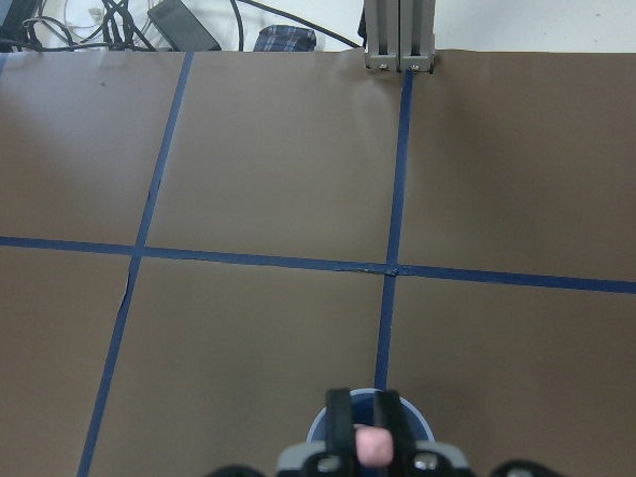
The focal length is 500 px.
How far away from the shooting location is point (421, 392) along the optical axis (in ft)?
1.31

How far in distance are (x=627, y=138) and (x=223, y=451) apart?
0.45 meters

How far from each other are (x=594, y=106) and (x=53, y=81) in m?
0.58

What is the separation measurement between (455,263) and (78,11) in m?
0.63

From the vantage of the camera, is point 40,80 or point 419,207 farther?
point 40,80

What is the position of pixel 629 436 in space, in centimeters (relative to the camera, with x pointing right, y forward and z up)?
(23.1, 36.5, -14.7)

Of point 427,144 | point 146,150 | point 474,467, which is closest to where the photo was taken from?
point 474,467

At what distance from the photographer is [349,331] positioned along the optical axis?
426 mm

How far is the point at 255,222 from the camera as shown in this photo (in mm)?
477

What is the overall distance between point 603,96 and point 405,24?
0.20 metres

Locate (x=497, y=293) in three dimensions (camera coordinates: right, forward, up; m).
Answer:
(0.151, 0.418, -0.046)

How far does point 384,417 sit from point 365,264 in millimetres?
308

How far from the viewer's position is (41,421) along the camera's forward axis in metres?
0.44

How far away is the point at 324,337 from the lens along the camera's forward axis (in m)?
0.43

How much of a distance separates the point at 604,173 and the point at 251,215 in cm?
32.2

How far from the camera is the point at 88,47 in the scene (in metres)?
0.66

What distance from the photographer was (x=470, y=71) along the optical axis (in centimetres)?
49.9

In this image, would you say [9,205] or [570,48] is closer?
[9,205]

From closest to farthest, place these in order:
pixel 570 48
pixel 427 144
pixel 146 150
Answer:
pixel 427 144, pixel 146 150, pixel 570 48

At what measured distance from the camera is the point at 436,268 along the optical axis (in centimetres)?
43.3

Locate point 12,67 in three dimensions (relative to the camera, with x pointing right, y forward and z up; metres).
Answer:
(-0.366, 0.602, 0.205)

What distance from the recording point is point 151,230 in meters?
0.49

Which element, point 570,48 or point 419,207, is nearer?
point 419,207
